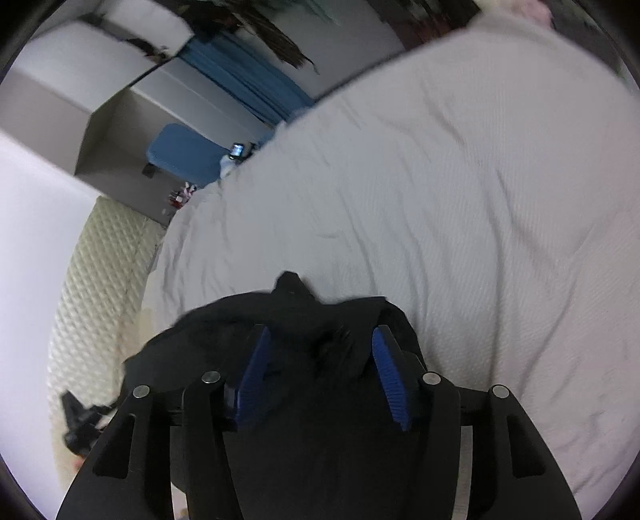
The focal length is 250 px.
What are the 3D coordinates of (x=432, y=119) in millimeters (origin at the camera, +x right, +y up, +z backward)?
(219, 282, -371)

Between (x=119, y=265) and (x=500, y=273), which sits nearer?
(x=500, y=273)

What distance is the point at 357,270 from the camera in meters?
0.381

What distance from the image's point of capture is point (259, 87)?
156.2 centimetres

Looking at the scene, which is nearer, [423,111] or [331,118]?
[423,111]

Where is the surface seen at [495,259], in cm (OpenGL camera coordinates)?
(21.4, 0.9, -24.1)

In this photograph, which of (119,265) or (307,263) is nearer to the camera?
(307,263)

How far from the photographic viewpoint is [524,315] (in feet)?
0.658

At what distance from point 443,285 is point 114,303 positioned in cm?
127.4

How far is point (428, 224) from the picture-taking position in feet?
1.061

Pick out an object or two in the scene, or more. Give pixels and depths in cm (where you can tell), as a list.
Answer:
- quilted cream headboard (100, 273)
- blue bench (183, 157): 100.8 cm

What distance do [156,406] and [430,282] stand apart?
1.022ft

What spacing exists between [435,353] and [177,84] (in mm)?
1867

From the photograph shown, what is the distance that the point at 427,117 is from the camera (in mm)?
381

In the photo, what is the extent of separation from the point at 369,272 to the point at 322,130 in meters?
0.441

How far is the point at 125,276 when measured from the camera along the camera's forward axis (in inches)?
37.55

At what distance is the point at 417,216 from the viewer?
0.340 metres

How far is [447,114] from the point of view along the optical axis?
1.147ft
